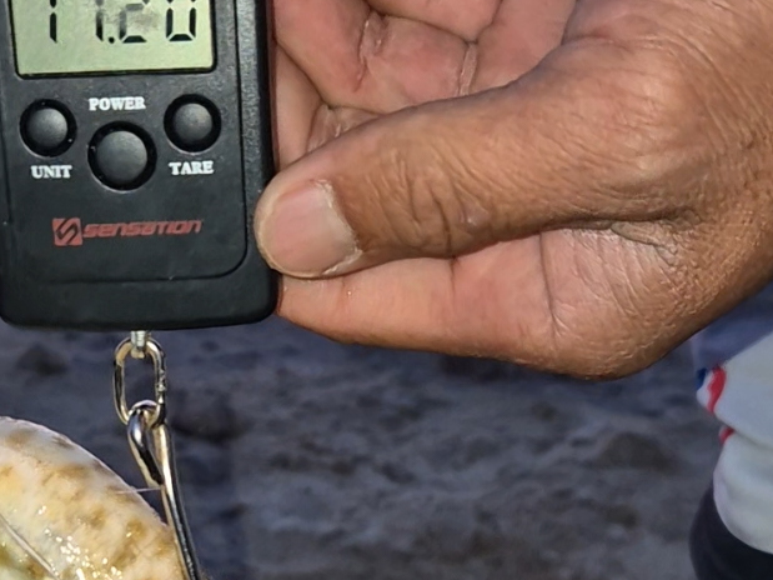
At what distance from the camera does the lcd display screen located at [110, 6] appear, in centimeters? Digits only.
48.7
